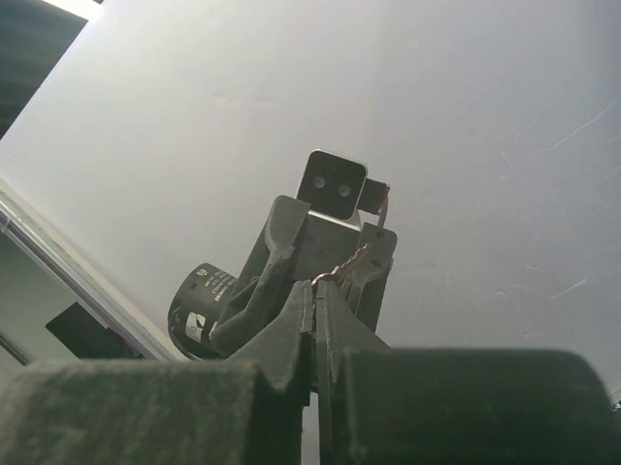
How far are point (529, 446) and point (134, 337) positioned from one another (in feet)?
2.481

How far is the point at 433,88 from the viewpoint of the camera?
1.939 ft

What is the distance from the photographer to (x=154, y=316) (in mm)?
742

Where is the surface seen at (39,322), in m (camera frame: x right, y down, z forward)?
(-1.656, 0.549, 2.594)

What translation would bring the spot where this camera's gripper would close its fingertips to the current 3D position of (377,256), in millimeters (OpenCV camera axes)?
(35, -7, 86)

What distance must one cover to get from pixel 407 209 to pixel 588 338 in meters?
0.349

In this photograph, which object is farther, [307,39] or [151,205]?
[151,205]

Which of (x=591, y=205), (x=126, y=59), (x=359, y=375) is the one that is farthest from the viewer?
(x=126, y=59)

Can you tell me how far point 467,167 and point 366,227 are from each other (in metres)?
0.410

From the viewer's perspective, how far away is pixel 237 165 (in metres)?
0.661

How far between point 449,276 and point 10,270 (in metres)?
2.916

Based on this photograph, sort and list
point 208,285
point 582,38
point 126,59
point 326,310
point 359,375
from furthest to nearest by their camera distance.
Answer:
point 126,59 > point 582,38 > point 208,285 > point 326,310 > point 359,375

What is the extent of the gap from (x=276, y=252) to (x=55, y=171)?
25.78 inches

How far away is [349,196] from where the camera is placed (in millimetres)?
286

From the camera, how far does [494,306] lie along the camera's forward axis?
2.124 ft

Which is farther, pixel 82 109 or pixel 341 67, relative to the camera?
pixel 82 109

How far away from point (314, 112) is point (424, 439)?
24.64 inches

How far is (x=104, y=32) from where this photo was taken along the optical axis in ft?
2.121

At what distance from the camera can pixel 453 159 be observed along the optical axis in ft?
1.994

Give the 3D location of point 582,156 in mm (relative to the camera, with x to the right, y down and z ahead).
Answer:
(385, -108, 579)

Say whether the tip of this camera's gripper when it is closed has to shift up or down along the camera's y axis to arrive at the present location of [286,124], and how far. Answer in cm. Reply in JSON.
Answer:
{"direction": "up", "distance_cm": 18.3}

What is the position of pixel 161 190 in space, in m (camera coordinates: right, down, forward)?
(-0.241, -0.068, 0.689)

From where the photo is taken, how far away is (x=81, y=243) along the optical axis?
731 millimetres

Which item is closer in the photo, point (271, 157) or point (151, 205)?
point (271, 157)

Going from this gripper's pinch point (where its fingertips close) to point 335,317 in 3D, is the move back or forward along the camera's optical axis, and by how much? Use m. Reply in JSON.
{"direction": "back", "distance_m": 0.044}

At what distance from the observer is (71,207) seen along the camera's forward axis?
719 mm

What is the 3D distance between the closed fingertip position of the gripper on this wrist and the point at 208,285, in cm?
18.0
